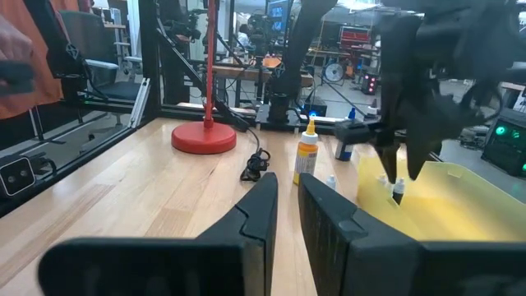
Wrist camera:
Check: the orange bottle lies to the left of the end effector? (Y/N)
N.

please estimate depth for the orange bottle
45.0 centimeters.

